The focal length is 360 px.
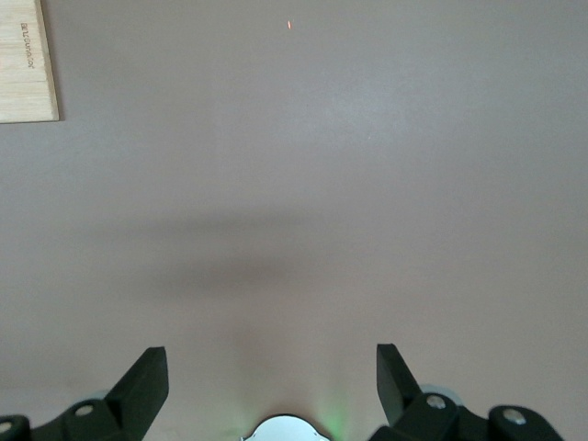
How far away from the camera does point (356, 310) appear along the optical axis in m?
0.676

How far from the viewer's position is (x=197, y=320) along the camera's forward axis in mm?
691

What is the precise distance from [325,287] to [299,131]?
28.8 centimetres

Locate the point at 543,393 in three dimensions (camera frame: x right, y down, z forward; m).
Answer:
(0.486, 0.338, 0.693)

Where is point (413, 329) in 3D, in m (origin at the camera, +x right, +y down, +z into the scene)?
(0.225, 0.206, 0.679)

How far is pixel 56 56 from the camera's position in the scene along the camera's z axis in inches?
24.03

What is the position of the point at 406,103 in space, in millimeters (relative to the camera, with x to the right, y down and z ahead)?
(188, -202, 604)

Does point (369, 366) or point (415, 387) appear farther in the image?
point (369, 366)

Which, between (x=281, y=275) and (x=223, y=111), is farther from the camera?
(x=281, y=275)

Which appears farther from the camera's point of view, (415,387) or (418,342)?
(418,342)

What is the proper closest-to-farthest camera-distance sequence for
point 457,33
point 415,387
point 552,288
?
point 415,387 → point 457,33 → point 552,288

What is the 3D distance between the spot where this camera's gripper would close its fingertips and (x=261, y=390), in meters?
0.621

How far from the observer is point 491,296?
2.169ft

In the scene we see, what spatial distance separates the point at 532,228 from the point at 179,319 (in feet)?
2.230

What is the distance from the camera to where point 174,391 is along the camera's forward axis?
2.368 ft

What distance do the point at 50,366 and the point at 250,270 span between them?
468 mm

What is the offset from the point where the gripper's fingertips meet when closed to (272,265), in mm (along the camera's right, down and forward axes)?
(-34, 21, 502)

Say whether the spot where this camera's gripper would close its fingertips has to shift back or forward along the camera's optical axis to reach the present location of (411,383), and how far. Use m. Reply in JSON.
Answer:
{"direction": "back", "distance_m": 0.047}

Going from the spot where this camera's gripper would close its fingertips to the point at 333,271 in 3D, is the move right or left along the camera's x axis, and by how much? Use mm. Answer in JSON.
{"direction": "right", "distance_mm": 81}

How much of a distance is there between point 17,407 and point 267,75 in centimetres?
84.4

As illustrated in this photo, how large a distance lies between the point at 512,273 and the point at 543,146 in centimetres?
23.1

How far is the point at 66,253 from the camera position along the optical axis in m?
0.675

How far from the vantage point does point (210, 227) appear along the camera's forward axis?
657mm

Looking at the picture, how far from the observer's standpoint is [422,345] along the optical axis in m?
0.684

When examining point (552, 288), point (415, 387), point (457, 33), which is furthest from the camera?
point (552, 288)

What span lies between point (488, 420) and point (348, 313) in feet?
1.938

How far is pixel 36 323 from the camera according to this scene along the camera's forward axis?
0.705 metres
